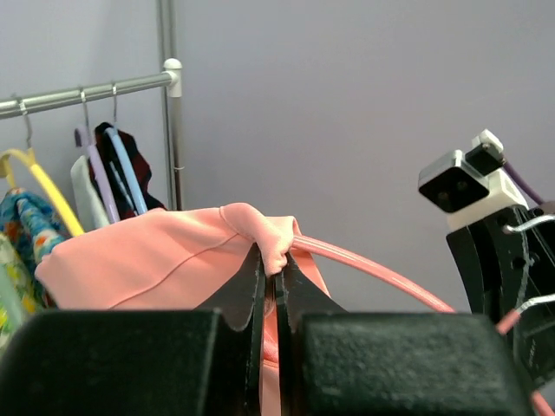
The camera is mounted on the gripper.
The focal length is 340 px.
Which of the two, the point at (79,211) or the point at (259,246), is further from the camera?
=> The point at (79,211)
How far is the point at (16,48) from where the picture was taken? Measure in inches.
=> 22.4 in
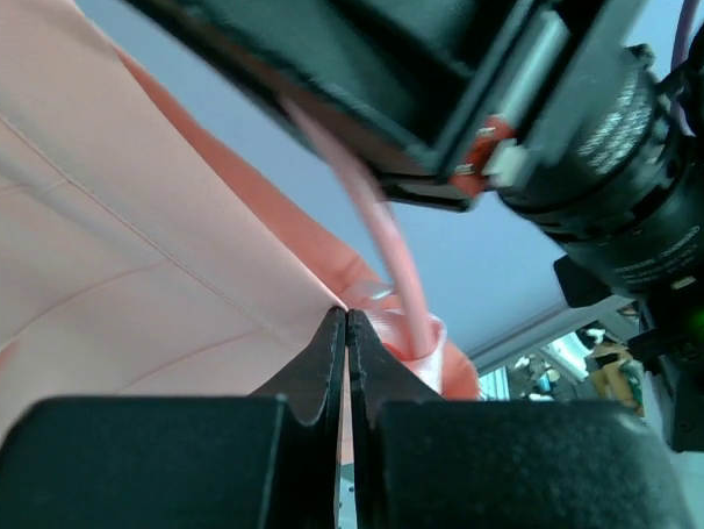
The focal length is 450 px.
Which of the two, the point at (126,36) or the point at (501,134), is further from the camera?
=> The point at (126,36)
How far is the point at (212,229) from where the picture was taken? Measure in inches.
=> 6.3 in
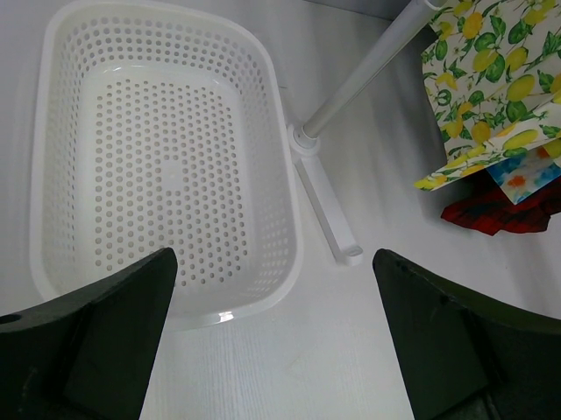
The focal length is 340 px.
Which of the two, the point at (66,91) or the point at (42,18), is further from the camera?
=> The point at (42,18)
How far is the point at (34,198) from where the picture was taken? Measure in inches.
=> 10.8 in
